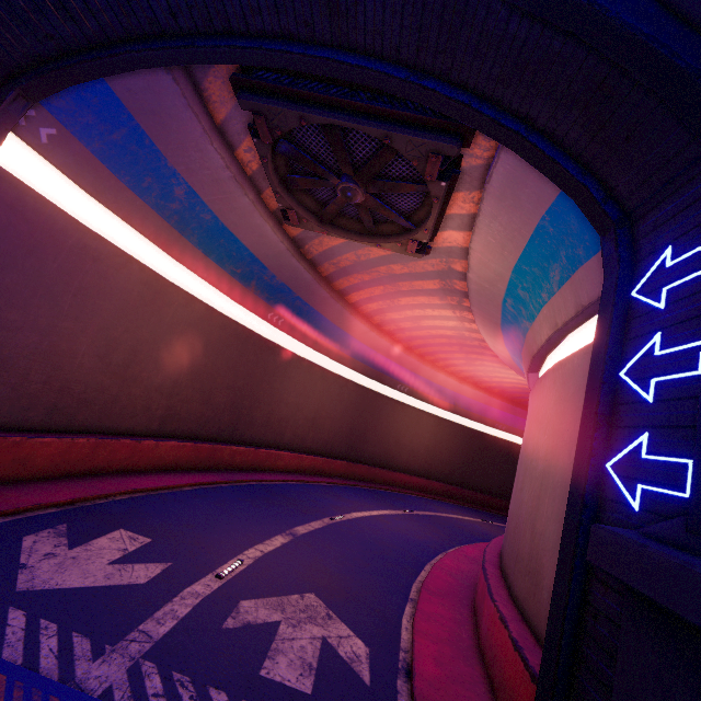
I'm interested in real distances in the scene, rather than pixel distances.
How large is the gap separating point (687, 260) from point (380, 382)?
87.1 feet

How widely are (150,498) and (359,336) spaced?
1679 centimetres

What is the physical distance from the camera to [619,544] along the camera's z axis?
12.5 feet

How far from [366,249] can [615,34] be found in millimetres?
11709

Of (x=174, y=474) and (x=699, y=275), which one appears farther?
(x=174, y=474)

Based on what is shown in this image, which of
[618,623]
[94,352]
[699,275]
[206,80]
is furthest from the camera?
[94,352]

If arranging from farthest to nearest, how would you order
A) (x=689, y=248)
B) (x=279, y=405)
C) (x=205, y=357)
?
(x=279, y=405)
(x=205, y=357)
(x=689, y=248)

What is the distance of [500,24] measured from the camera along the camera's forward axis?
5.67 m

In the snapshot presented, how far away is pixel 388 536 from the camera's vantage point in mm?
16312

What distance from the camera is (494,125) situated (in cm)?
684

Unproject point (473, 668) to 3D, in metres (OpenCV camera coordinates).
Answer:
(2.71, 7.01, 7.72)

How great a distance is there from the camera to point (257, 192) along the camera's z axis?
517 inches

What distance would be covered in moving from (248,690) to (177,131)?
12.8 meters

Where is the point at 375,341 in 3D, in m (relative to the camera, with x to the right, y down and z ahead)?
(1.87, -0.70, 26.53)

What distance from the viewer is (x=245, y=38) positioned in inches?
292

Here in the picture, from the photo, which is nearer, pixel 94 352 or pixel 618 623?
pixel 618 623

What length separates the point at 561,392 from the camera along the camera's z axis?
360 inches

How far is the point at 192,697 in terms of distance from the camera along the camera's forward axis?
5129mm

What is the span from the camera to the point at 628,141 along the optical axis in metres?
5.59

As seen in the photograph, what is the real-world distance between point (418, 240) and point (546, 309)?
455 centimetres

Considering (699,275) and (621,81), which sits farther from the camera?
(621,81)

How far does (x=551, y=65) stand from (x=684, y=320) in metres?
4.50

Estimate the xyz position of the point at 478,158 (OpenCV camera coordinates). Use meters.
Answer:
(3.25, -4.89, 8.92)
